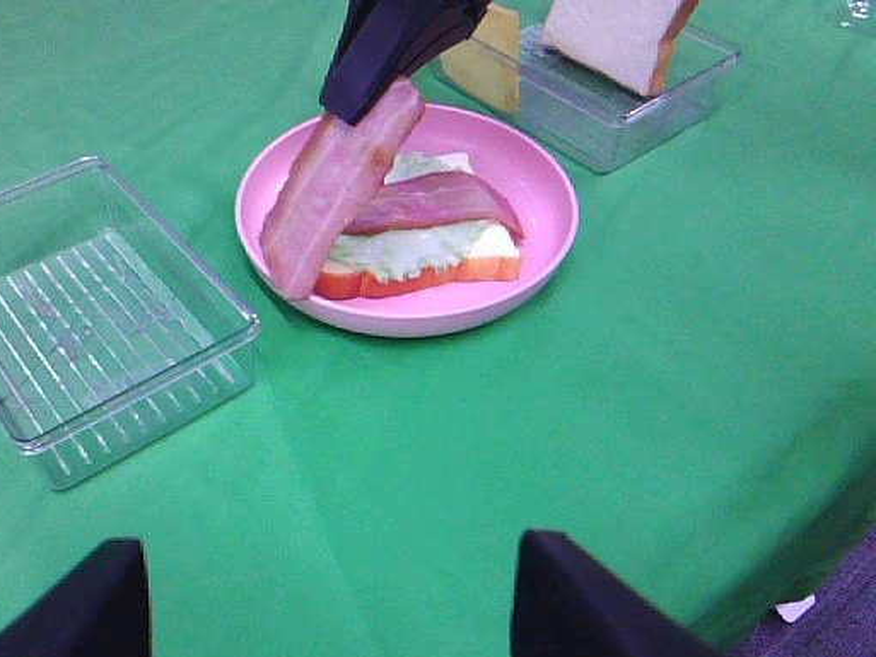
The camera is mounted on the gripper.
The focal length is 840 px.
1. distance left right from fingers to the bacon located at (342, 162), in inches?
0.5 inches to the right, more or less.
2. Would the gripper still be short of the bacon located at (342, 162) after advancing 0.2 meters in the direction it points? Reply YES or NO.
YES.
